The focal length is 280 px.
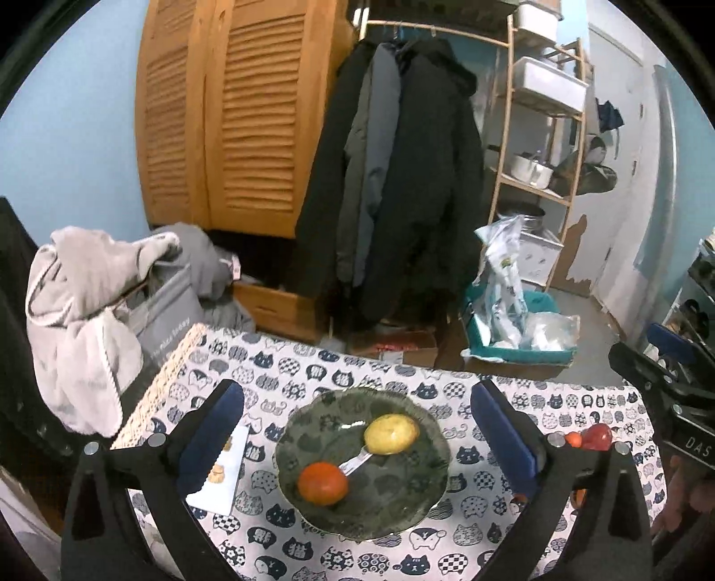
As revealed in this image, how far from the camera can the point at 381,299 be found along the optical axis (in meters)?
0.68

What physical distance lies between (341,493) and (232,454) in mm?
177

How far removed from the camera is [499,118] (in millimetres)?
792

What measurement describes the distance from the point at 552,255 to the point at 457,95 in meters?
0.59

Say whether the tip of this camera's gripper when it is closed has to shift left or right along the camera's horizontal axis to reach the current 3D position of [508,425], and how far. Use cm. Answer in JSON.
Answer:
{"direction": "right", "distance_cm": 5.1}

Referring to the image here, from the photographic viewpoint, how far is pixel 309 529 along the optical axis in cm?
26.8

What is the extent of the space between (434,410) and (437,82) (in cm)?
69.3

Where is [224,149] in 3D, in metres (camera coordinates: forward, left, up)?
(0.652, 0.386, 0.448)

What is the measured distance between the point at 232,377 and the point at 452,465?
40.0cm

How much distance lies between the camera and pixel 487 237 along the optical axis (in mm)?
562

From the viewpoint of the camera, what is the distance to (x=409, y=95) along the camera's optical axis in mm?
479

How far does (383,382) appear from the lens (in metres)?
0.48

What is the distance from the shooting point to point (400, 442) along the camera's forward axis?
0.35m

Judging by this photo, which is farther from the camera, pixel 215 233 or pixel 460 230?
pixel 215 233

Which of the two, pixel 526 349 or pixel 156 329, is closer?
pixel 156 329

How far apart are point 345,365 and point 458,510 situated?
321 millimetres

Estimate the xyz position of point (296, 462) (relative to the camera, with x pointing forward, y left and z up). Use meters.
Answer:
(0.358, 0.090, -0.245)

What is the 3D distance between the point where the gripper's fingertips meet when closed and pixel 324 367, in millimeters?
375

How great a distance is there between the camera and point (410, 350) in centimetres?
84.8

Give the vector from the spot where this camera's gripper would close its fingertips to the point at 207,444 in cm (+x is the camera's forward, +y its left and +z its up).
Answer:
(-5.8, 4.9, -1.3)

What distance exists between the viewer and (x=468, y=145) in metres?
0.55

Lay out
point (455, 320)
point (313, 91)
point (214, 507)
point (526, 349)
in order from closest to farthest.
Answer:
point (214, 507) → point (313, 91) → point (526, 349) → point (455, 320)

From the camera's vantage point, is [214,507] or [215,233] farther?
[215,233]

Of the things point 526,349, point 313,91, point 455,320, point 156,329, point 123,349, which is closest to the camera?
point 123,349

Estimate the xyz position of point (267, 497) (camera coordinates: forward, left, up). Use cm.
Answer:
(30.3, 12.6, -28.0)

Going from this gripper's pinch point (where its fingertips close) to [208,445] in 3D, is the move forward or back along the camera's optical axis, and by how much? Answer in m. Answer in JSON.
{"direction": "back", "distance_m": 0.057}

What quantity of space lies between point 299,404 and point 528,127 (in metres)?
1.23
